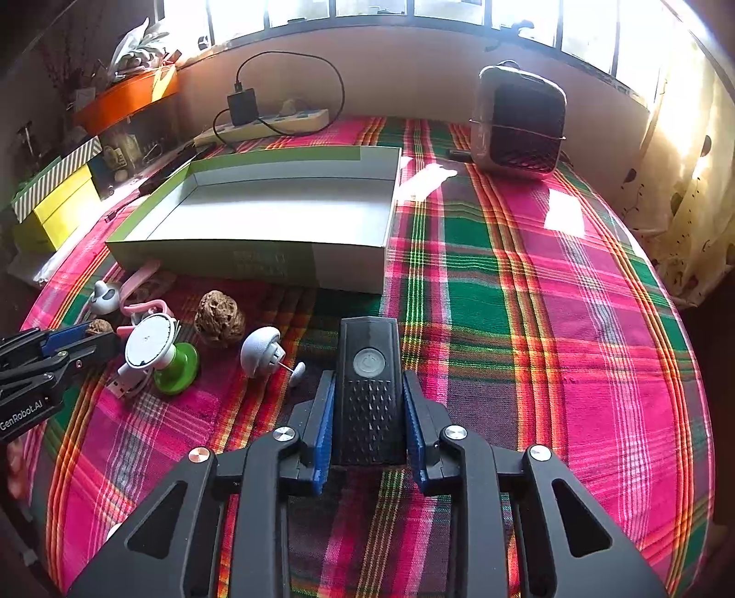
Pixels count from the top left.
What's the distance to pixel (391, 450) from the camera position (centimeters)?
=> 9.3 centimetres
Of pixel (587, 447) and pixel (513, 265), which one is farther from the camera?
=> Pixel (513, 265)
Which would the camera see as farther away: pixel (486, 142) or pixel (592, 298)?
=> Pixel (486, 142)
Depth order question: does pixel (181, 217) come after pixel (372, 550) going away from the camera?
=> Yes
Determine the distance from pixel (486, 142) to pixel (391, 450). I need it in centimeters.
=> 30.3 centimetres
